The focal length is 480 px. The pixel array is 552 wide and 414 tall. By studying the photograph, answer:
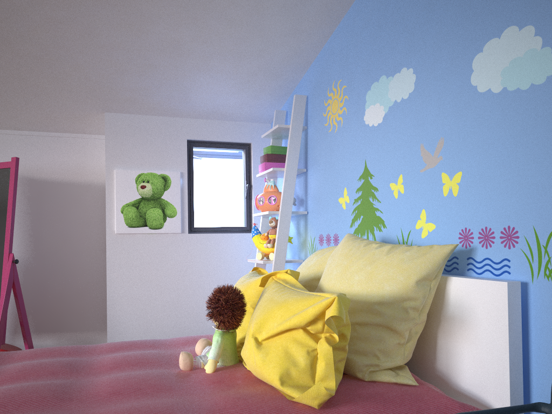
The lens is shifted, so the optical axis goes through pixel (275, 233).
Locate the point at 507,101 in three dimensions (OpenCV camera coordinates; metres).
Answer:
(0.73, -0.42, 1.51)

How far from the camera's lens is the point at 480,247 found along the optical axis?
5.36 ft

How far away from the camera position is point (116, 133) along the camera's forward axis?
10.9 ft

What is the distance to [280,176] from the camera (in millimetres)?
3237

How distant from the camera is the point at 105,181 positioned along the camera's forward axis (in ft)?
10.8

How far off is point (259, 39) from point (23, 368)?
6.58 feet

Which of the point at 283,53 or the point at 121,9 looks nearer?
the point at 121,9

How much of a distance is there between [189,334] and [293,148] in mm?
1537

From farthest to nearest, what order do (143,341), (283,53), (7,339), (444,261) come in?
1. (7,339)
2. (283,53)
3. (143,341)
4. (444,261)

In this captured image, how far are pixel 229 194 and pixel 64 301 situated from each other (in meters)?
1.45

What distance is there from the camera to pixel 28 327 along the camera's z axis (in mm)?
2969

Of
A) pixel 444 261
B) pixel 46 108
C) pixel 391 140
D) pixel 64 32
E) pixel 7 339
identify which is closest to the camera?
pixel 444 261

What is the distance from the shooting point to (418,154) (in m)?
1.95

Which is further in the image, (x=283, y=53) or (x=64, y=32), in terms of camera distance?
(x=283, y=53)

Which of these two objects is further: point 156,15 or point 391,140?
point 156,15

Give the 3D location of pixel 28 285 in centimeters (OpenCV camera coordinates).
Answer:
(-178, 38, 344)

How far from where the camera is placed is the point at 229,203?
3632 millimetres

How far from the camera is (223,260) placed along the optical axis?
3.54m

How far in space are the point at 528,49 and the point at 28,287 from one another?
3.37m

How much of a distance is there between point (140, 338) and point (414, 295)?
2295mm

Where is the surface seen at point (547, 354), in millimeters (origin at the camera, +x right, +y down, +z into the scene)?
(789, 354, 1387)

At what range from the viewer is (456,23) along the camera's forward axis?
173 cm

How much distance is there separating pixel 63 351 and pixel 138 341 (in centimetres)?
33
